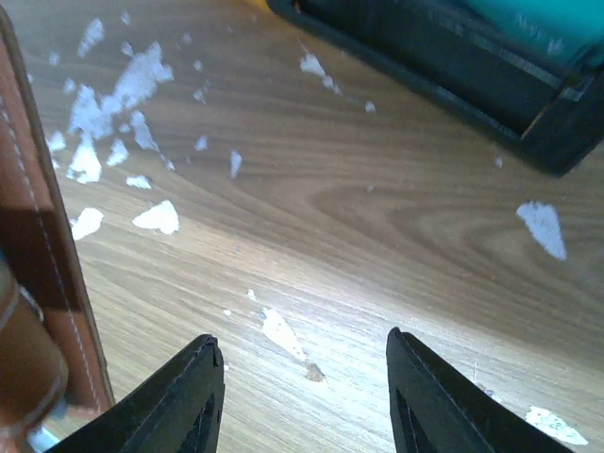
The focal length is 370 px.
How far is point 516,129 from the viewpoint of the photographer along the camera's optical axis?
10.6 centimetres

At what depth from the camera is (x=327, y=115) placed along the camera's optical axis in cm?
16.5

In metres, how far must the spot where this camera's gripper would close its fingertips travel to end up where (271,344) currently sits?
0.088

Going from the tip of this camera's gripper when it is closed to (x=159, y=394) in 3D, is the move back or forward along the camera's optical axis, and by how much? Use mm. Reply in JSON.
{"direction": "back", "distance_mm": 31}

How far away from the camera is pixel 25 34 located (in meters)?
0.265

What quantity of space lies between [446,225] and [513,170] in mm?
30

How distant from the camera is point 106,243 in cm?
23.0

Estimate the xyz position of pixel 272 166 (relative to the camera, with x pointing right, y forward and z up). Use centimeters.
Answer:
(-1.5, 17.7, 2.9)

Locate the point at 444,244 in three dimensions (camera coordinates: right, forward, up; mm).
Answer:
(55, 144, -7)

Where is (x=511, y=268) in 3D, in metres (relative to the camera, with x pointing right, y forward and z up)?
(0.076, 0.134, -0.015)

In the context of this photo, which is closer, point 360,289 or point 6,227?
point 6,227

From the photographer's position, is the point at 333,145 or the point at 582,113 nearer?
the point at 582,113

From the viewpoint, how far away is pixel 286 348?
0.175 m

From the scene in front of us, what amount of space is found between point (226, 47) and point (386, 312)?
152 millimetres

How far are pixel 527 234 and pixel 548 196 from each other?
1.5 cm

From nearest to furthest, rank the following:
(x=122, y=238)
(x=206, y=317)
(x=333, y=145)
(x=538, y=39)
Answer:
(x=538, y=39)
(x=333, y=145)
(x=206, y=317)
(x=122, y=238)

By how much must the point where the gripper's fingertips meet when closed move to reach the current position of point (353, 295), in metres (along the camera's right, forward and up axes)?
(0.021, 0.065, 0.004)

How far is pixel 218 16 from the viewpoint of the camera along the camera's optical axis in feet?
0.624

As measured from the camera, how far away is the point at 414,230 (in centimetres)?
14.9

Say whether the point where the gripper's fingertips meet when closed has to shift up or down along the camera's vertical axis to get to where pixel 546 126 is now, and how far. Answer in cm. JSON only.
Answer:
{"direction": "up", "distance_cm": 5.9}

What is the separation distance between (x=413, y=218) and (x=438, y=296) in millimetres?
32

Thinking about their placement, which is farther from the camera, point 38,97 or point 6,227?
point 38,97

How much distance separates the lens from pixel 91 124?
0.235 meters

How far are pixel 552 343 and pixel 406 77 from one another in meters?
0.106

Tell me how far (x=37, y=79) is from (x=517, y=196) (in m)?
0.310

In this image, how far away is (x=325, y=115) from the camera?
0.542 feet

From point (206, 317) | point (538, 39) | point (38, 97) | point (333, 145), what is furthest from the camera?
point (38, 97)
